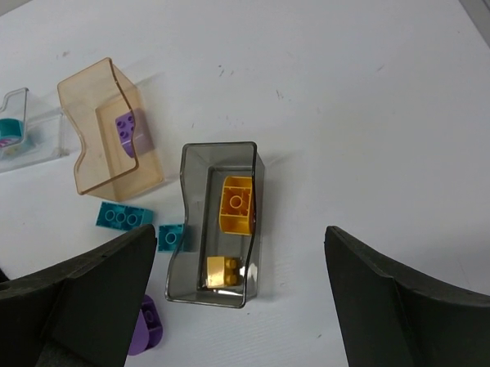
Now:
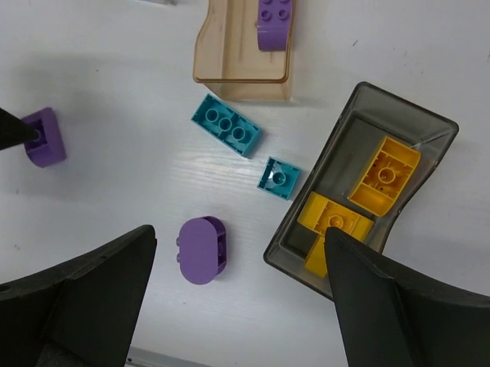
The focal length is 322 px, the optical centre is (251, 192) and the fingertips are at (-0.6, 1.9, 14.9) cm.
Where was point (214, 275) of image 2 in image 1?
[150, 340]
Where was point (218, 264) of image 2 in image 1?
[148, 329]
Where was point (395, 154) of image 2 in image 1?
[236, 184]
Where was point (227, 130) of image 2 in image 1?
[123, 221]
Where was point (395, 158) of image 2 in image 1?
[235, 187]
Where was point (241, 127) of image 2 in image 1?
[133, 213]
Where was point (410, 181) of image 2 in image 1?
[252, 198]
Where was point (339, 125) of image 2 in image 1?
[188, 180]
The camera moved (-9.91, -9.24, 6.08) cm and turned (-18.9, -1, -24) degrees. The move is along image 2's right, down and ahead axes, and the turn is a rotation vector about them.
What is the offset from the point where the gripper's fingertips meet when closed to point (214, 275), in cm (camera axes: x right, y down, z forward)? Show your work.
Match in image 1: (150, 340)
Lens distortion: small
Corrected for the turn = (150, 340) rotated by (18.9, 1, 24) degrees = (136, 180)
Shift in y = 180 - 275 = -95 px
Pixels from centre = 180 - 192 = -12 px
Depth = (focal length * move down - pixels from centre * move ahead) / shift = (322 * (-9.24) - (-12) * 6.08) / (-95) = (-2975.28 - (-72.96)) / (-95) = -2902.32 / (-95) = 30.6 cm
Right of the camera = (x - centre x) * depth / focal length = (214 - 251) * 30.6 / 322 = -3.5 cm
Down from the camera = (y - centre y) * depth / focal length = (275 - 192) * 30.6 / 322 = 7.9 cm
From the fingertips = (right, down, depth) - fingertips = (-3.5, 7.9, 30.6) - (-0.6, 1.9, 14.9) = (-2.9, 6.0, 15.7) cm
If I closed now, would that point be between the fingertips? no
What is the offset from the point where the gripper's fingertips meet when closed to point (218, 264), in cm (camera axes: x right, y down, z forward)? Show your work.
Match in image 1: (148, 329)
Lens distortion: small
Corrected for the turn = (148, 329) rotated by (18.9, 1, 24) degrees = (137, 170)
Shift in y = 170 - 264 = -94 px
Pixels from centre = 170 - 192 = -22 px
Depth = (focal length * move down - pixels from centre * move ahead) / shift = (322 * (-9.24) - (-22) * 6.08) / (-94) = (-2975.28 - (-133.76)) / (-94) = -2841.52 / (-94) = 30.2 cm
Right of the camera = (x - centre x) * depth / focal length = (218 - 251) * 30.2 / 322 = -3.1 cm
Down from the camera = (y - centre y) * depth / focal length = (264 - 192) * 30.2 / 322 = 6.8 cm
From the fingertips = (right, down, depth) - fingertips = (-3.1, 6.8, 30.2) - (-0.6, 1.9, 14.9) = (-2.5, 4.9, 15.3) cm
If I closed now, would that point be between the fingertips? no
